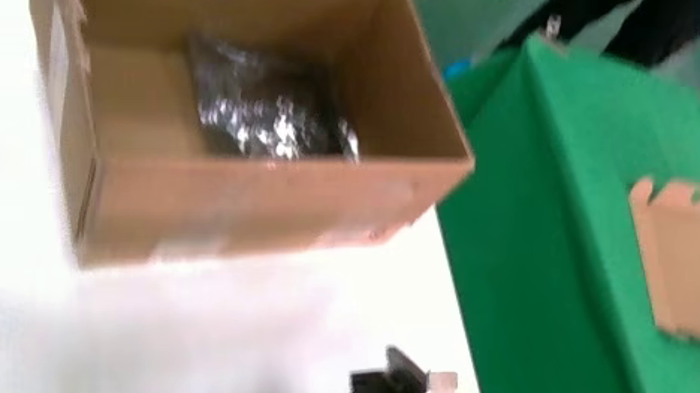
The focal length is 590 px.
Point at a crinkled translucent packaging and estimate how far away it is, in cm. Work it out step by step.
Location: (265, 105)
Edge pixels: (196, 93), (338, 108)
Span in pixels = √((338 - 196)² + (108 - 93)²) = 143 px
True span ≈ 15.3 cm
Distance = focal length · true span / span in pixels = 590 · 15.3 / 143 = 63.1 cm
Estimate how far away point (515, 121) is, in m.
1.002
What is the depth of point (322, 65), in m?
0.672
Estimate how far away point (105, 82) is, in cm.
54.4
